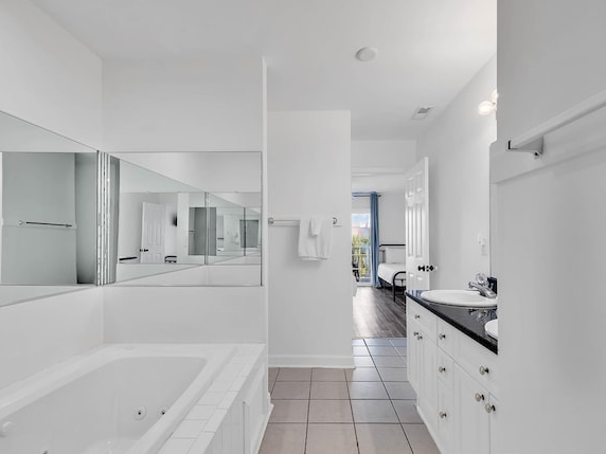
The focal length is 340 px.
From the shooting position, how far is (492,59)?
2378mm

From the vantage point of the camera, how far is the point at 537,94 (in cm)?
84

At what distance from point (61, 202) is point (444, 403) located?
2.38 meters

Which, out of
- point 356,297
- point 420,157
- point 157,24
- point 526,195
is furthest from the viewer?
point 356,297

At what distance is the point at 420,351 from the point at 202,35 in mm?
2369

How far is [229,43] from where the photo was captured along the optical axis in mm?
2155

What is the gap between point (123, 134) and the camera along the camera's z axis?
233 centimetres

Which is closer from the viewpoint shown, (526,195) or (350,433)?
(526,195)

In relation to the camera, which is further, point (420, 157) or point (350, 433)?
point (420, 157)

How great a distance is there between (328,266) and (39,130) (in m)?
2.37

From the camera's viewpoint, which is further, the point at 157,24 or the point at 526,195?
the point at 157,24

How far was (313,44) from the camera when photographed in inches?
85.3

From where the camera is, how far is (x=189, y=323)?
229 cm

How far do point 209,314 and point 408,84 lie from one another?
230cm

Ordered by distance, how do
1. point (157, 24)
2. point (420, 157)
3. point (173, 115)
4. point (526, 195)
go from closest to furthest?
point (526, 195) < point (157, 24) < point (173, 115) < point (420, 157)

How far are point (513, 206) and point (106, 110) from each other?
8.11 feet

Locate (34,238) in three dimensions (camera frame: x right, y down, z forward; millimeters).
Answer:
(-1378, 60, 1760)

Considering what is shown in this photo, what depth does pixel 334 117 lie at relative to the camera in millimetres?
3279

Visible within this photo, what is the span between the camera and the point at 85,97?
2175mm

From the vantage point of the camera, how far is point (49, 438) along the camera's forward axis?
154 centimetres

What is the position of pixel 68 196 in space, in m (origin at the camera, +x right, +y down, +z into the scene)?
(-1.37, -0.18, 2.01)

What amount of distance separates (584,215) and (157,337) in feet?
7.70

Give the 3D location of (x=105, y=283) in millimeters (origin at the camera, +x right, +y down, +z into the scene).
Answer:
(-1319, 374, 2292)
